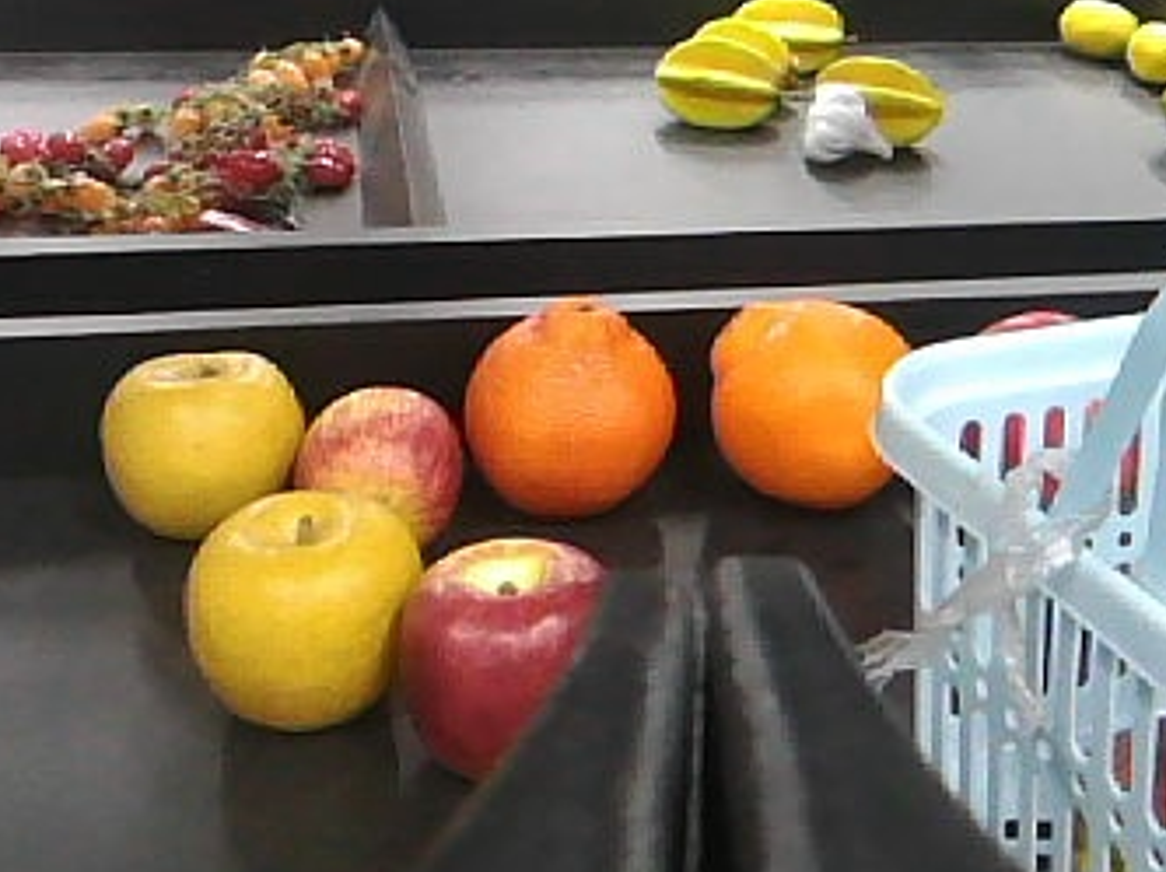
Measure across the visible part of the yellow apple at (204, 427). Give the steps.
True size ≈ 7.9 cm
Edges: (113, 484), (283, 379)
Size in pixels = √((283 - 113)² + (484 - 379)²) = 200 px
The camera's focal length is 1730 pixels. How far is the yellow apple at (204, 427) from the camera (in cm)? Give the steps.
Depth = focal length × true size / size in pixels = 1730 × 7.9 / 200 = 68.3 cm
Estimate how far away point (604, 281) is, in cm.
92.4
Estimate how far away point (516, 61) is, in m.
1.550
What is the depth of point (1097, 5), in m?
1.623
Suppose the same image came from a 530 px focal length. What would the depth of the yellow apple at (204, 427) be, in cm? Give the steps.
Depth = focal length × true size / size in pixels = 530 × 7.9 / 200 = 20.9 cm
